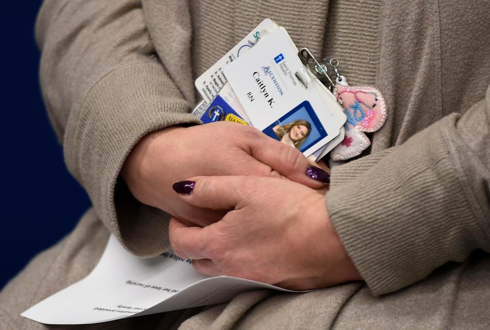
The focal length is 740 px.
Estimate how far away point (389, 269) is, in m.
0.485
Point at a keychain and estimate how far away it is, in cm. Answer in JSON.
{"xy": [357, 115], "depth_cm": 54.4}
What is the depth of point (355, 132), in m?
0.545
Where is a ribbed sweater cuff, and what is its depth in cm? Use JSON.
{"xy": [113, 142], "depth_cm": 56.8}
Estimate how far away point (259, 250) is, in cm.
50.9
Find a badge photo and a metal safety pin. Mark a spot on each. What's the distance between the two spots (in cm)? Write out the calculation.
Badge photo: pixel (298, 127), depth ≈ 55.4 cm
Metal safety pin: pixel (318, 69), depth ≈ 54.8 cm
Gap in the image plane ≈ 4.5 cm
Depth gap = 55.4 - 54.8 = 0.6 cm
Distance = √(gap in the image plane² + depth gap²) = √(4.5² + 0.6²) = 4.5 cm
